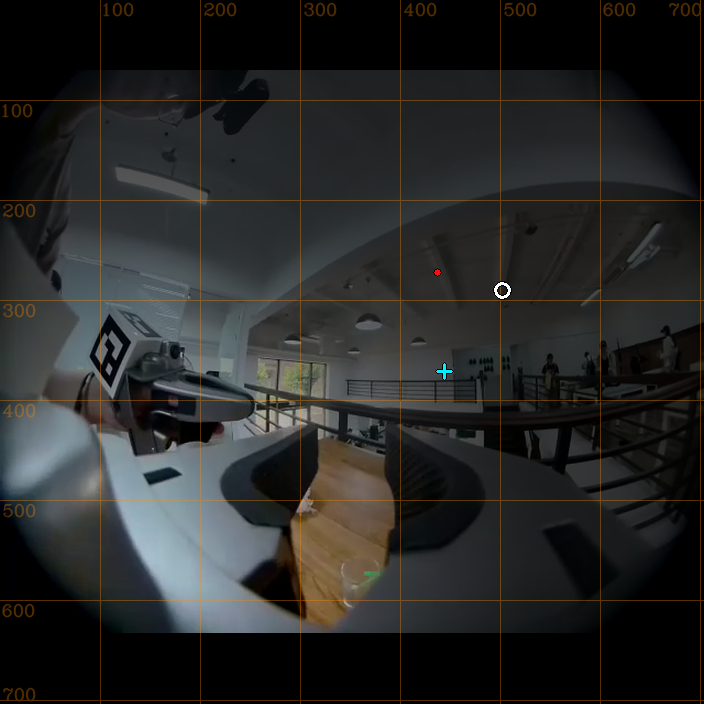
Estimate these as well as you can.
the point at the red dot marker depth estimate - 11.4 ft
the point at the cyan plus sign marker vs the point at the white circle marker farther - the point at the cyan plus sign marker
